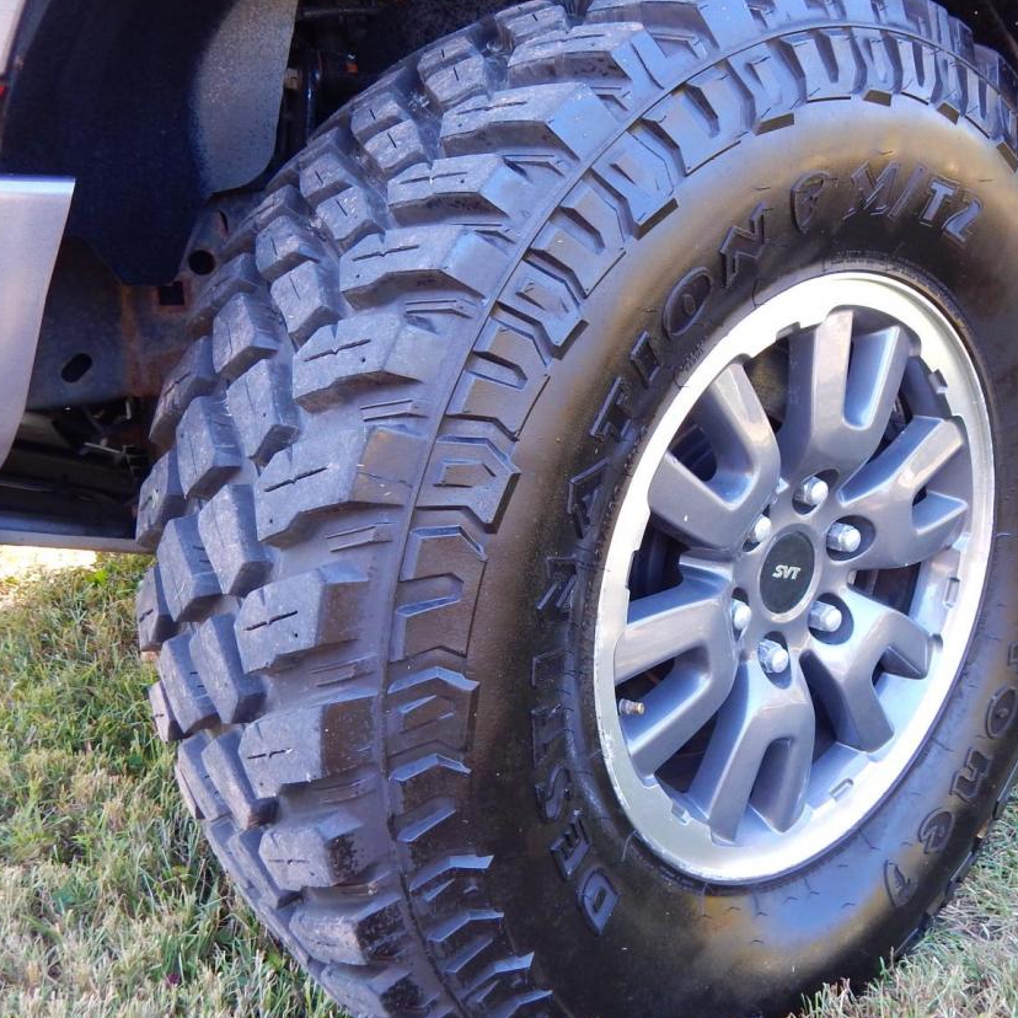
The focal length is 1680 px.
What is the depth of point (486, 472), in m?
1.134
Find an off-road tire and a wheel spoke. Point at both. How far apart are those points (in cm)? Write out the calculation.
Off-road tire: at (501, 472), depth ≈ 113.8 cm
Wheel spoke: at (692, 674), depth ≈ 135.2 cm
Offset in the image plane ≈ 21.0 cm
Depth offset = 135.2 − 113.8 = 21.4 cm
Distance = √(offset in the image plane² + depth offset²) = √(21.0² + 21.4²) = 30.0 cm
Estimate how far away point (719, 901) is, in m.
1.352
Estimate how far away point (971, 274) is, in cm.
142.8
